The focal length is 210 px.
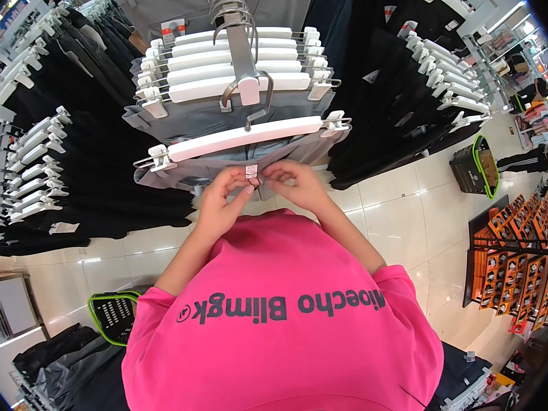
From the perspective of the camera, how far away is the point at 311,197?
13.71 inches

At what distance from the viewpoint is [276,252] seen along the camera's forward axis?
0.281m

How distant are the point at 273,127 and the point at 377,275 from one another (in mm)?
303

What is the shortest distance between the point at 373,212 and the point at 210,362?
156.3 cm

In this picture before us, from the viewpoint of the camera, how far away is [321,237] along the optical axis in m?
0.320

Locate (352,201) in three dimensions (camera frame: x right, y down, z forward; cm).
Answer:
(58.2, -2.5, 148.6)

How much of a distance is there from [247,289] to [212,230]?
121mm

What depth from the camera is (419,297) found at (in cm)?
148.2

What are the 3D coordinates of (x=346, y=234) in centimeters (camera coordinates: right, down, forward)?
(13.0, 5.1, 35.8)

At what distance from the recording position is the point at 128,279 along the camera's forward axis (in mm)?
1325

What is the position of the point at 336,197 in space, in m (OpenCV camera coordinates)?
(0.449, -0.058, 1.469)

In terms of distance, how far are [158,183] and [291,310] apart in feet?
0.884

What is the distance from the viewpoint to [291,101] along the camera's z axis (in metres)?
0.320

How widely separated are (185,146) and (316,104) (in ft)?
0.772

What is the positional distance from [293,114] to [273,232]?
208mm

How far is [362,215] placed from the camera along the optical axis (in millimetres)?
1467

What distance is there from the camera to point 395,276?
1.069 ft

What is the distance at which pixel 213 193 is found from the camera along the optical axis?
29.8cm
